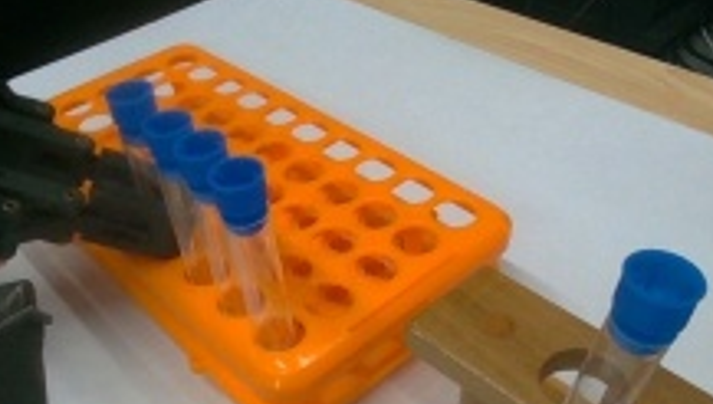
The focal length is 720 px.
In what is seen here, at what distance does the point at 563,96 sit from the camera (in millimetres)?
449

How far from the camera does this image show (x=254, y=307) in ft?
0.746

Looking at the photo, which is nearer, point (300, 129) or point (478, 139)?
point (300, 129)

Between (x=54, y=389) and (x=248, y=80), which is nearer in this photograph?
(x=54, y=389)

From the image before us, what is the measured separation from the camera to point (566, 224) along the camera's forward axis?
1.163 feet

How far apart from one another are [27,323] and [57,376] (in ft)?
0.779

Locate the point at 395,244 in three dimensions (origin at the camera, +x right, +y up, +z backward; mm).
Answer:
(15, -17, -282)

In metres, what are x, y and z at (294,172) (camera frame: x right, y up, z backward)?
(-0.028, 0.013, -0.323)

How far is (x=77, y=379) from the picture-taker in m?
0.290

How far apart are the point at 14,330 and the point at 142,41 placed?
511 millimetres

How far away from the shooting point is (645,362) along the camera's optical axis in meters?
0.157

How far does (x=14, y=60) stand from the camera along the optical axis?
1102 mm

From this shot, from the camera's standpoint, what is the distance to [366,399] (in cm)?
27.6

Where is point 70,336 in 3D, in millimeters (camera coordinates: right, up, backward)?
(-128, -60, -310)

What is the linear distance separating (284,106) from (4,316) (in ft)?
0.965

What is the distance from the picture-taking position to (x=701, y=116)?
0.460 meters

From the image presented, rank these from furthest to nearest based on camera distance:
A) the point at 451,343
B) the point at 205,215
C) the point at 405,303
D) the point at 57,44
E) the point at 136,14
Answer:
1. the point at 136,14
2. the point at 57,44
3. the point at 405,303
4. the point at 205,215
5. the point at 451,343

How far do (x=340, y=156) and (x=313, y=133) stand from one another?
32 millimetres

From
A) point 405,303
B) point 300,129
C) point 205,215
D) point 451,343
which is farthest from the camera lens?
point 300,129

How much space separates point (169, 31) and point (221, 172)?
0.391m

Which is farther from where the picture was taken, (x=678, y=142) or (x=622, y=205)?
(x=678, y=142)

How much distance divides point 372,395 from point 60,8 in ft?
3.483

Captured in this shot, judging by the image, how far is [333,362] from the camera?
0.235 m
